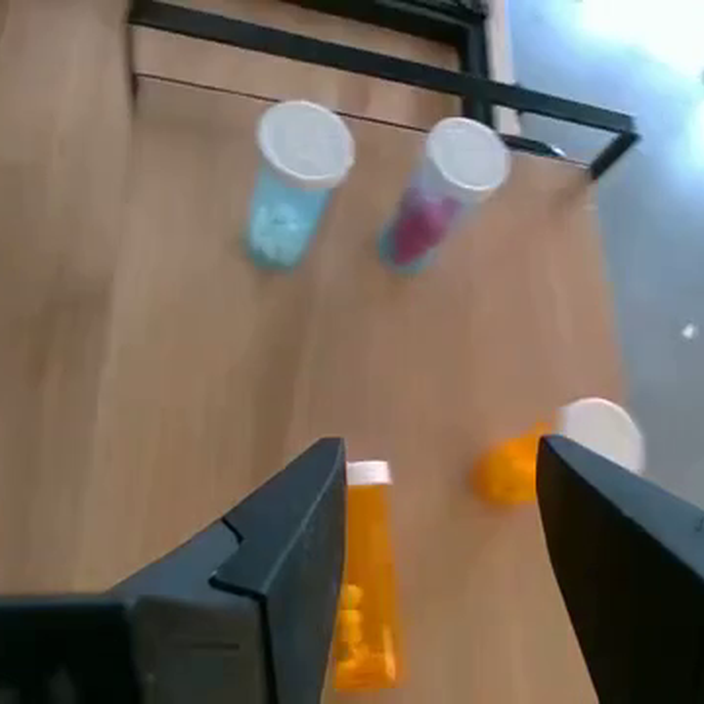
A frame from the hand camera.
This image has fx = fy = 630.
Would the hand remain short of the orange bottle @ (x=368, y=634) following a 3 cm forward move along its axis?
(A) Yes (B) No
B
Would the hand remain short of the white bottle cap @ (x=595, y=421) following a 10 cm forward move along its axis?
(A) No (B) Yes
A
Does the orange bottle @ (x=368, y=634) lie on the left-hand or right-hand side of the gripper?
(A) right (B) left
B
How far do I need to slide sideways to line up with the white bottle cap @ (x=595, y=421)?
(A) right by 4.5 cm (B) left by 4.5 cm
A
